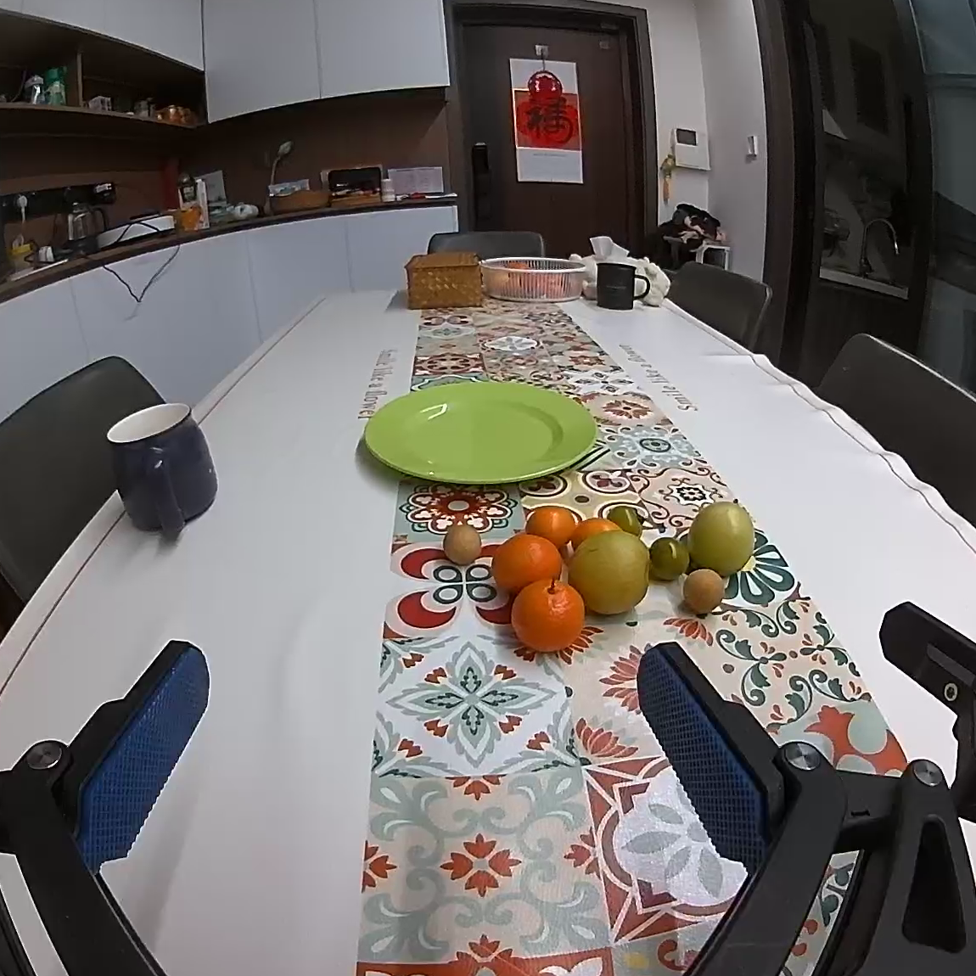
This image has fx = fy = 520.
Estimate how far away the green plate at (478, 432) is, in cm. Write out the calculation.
Physical span ≈ 21.8 cm
Edges: (364, 433), (596, 433)
Span in the image = 596 − 364 = 232 px
Depth = focal length × physical span / span in the image = 520 × 21.8 / 232 = 48.9 cm
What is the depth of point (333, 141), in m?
1.939
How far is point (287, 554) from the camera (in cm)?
37.2
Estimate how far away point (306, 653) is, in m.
0.291
